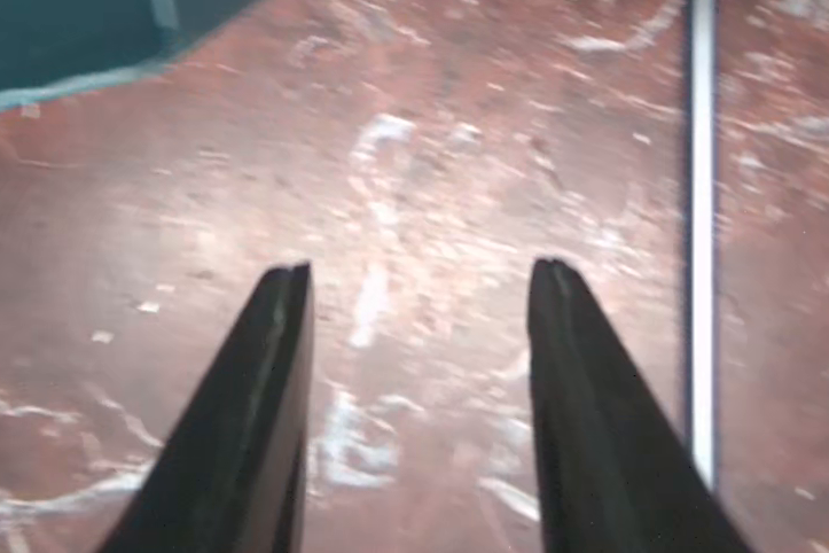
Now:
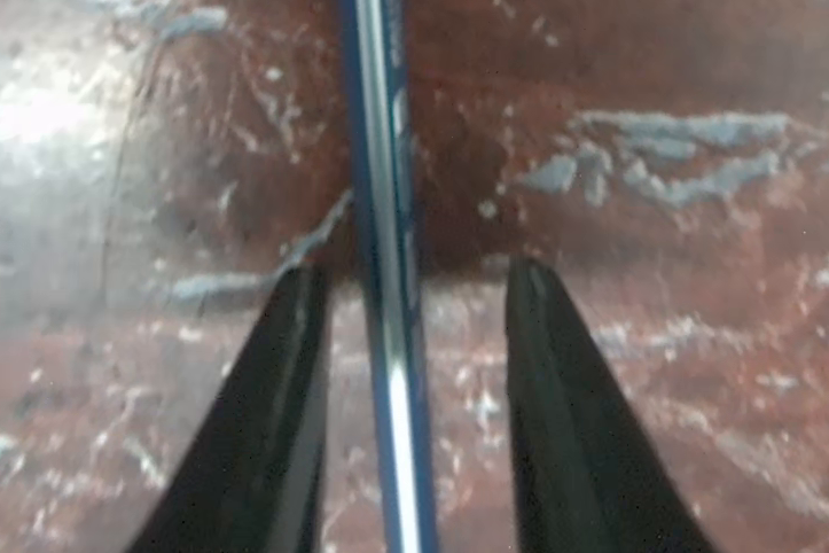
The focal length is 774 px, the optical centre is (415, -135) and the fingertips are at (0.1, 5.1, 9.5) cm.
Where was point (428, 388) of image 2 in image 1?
[716, 136]
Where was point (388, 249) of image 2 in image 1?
[701, 32]
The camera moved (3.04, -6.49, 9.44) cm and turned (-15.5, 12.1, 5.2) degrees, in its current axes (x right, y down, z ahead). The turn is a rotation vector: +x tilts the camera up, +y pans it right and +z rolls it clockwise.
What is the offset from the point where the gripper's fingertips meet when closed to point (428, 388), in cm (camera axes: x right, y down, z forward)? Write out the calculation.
In image 1: (716, 136)
Lens distortion: small
Corrected for the turn = (716, 136) rotated by (15.5, -12.1, -5.2) degrees = (541, -111)
Disparity in y = -111 - 388 = -499 px
Pixels from centre = -111 - (-135) = 24 px
Depth = (focal length · move down - pixels from centre · move ahead) / disparity = (774 · (-6.49) - 24 · 9.44) / (-499) = (-5023.26 - 226.56) / (-499) = -5249.82 / (-499) = 10.5 cm
Right of the camera ≈ 0.2 cm
Down from the camera ≈ 6.6 cm
Offset = (right, down, depth) - fingertips = (0.2, 6.6, 10.5) - (0.1, 5.1, 9.5) = (0.1, 1.5, 1.0) cm
Would closing now pinch that exact spot? no
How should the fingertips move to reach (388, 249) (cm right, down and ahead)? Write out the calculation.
In image 1: (701, 32)
Lens distortion: small
Corrected for the turn = (701, 32) rotated by (15.5, -12.1, -5.2) degrees = (526, -201)
Disparity in y = -201 - 249 = -450 px
Pixels from centre = -201 - (-135) = -66 px
Depth = (focal length · move down - pixels from centre · move ahead) / disparity = (774 · (-6.49) - (-66) · 9.44) / (-450) = (-5023.26 - (-623.04)) / (-450) = -4400.22 / (-450) = 9.8 cm
Right of the camera ≈ -0.3 cm
Down from the camera ≈ 4.5 cm
Offset = (right, down, depth) - fingertips = (-0.3, 4.5, 9.8) - (0.1, 5.1, 9.5) = (-0.4, -0.6, 0.3) cm
Would closing now pinch that exact spot? yes
